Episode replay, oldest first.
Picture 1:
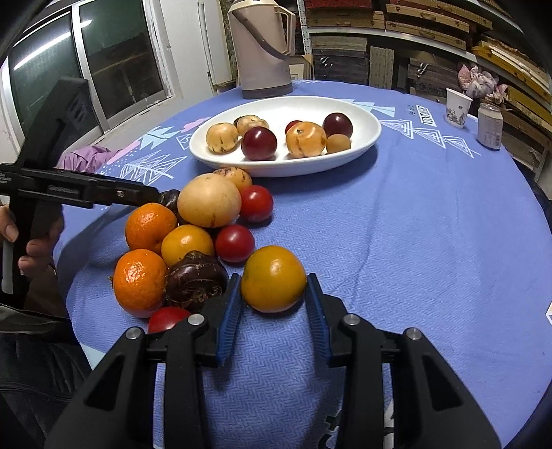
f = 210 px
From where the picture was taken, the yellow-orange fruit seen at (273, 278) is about 10.4 cm away.
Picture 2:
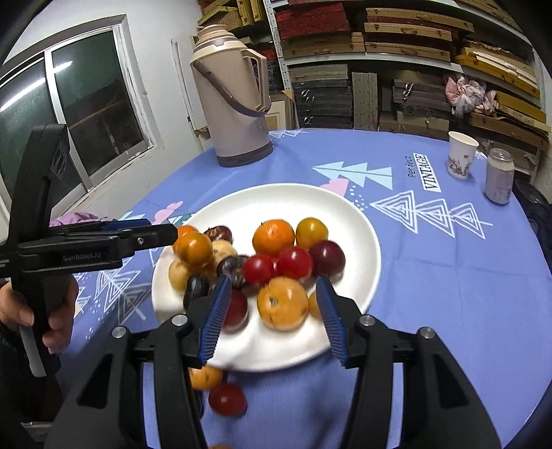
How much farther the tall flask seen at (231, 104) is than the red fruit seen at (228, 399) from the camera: 28.4 cm.
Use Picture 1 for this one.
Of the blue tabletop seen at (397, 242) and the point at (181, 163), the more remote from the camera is the point at (181, 163).
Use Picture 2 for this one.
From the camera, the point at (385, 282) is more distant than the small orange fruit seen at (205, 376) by 6.6 cm.
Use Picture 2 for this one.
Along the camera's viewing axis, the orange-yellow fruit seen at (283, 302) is 16.1 cm out.
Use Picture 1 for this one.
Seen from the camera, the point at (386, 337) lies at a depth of 7.0 cm.
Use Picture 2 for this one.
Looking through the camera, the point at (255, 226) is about 30.0 cm away.
